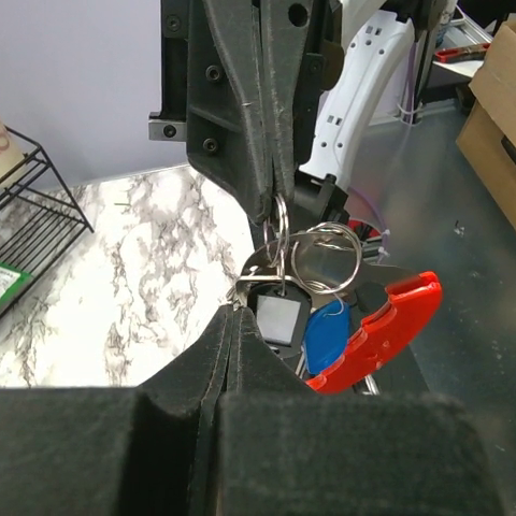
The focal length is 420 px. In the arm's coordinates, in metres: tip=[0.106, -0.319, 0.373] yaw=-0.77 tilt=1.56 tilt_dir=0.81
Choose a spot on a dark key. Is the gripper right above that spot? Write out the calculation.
Dark key: pixel (291, 301)
Going straight down, the gripper lands at: (286, 501)
Gap right in the picture ≈ 0.021 m
Gap up in the picture ≈ 0.002 m
Picture right, in the arm's axes = (cos(yaw), sin(yaw)) = (cos(-0.77), sin(-0.77)) = (0.718, -0.696)
Picture up, in the arm's axes = (-sin(yaw), cos(yaw)) = (0.696, 0.718)
Move = gap right · picture right + gap up · picture up = 0.021 · (0.718, -0.696) + 0.002 · (0.696, 0.718) = (0.016, -0.013) m
Target = tip + move = (0.106, -0.319) + (0.016, -0.013) = (0.122, -0.332) m
Distance to move = √(0.016² + (-0.013)²) = 0.021 m
Lined up (within 0.02 m)? 0.021 ≥ 0.02, so no
